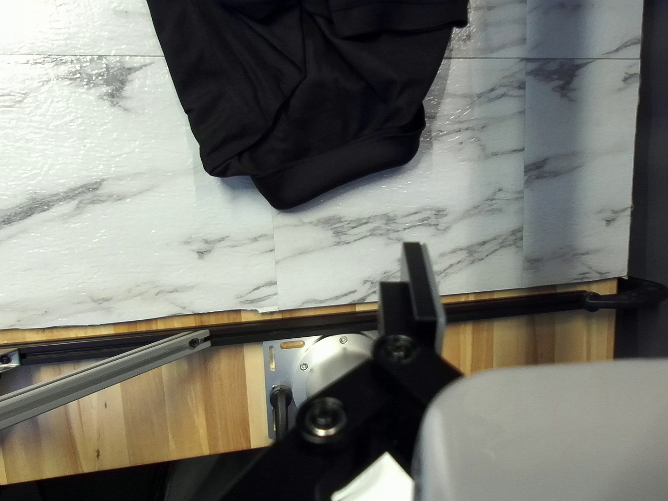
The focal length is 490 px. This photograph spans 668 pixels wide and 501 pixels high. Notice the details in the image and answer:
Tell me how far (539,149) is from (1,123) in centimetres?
57.7

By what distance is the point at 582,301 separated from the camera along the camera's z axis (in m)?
0.613

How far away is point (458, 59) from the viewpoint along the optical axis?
55.1 cm

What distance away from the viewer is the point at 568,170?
23.35 inches

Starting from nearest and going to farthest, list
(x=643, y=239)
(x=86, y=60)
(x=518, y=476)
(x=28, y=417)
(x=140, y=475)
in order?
(x=518, y=476), (x=28, y=417), (x=86, y=60), (x=140, y=475), (x=643, y=239)

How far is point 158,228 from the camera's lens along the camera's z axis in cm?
52.8

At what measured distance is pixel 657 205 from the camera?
0.616 metres

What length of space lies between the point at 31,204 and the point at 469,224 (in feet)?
1.546

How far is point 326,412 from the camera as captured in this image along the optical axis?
9.3cm

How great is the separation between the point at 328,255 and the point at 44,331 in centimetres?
30.7

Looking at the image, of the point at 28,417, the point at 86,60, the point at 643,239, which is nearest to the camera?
the point at 28,417

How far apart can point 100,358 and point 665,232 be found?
69.0 centimetres

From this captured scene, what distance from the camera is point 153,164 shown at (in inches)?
20.38

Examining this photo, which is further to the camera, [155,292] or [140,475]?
[140,475]

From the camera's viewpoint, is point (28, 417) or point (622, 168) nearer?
point (28, 417)

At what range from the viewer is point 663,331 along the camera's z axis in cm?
61.6

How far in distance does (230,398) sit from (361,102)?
36.5cm

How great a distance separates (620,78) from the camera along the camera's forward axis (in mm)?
585

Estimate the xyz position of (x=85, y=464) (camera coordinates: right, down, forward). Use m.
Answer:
(-0.275, 0.238, 0.559)

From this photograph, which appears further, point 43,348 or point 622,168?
point 622,168

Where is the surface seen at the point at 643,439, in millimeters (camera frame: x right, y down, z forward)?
(41, 25, 63)

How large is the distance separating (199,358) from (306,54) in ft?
1.152

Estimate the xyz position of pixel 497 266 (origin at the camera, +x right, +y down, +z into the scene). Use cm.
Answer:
(20.3, 2.0, 59.8)
